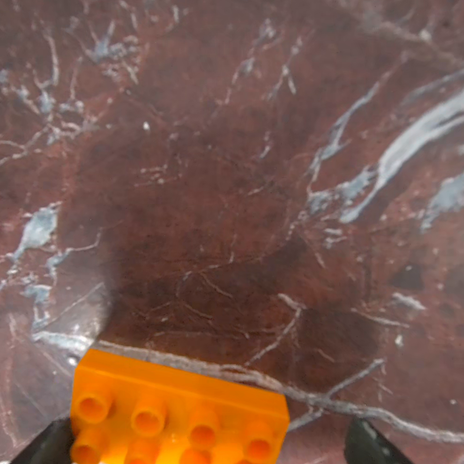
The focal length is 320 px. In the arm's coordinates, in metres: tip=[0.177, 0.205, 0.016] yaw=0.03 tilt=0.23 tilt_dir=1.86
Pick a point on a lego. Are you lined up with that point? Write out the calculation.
Lego: at (194, 430)
Where the gripper would land: (209, 434)
Error right in the picture ≈ -0.004 m
Error up in the picture ≈ 0.005 m
Picture right, in the arm's axes = (cos(yaw), sin(yaw)) = (cos(0.03), sin(0.03)) = (1.000, 0.030)
Picture up, in the arm's axes = (-sin(yaw), cos(yaw)) = (-0.030, 1.000)
Move = error right * picture right + error up * picture up = -0.004 * (1.000, 0.030) + 0.005 * (-0.030, 1.000) = (-0.004, 0.005) m
Goal = tip + move = (0.177, 0.205) + (-0.004, 0.005) = (0.173, 0.210) m
Length of the move = sqrt((-0.004)^2 + 0.005^2) = 0.006 m
Lined up (within 0.02 m)? 0.006 < 0.02, so yes
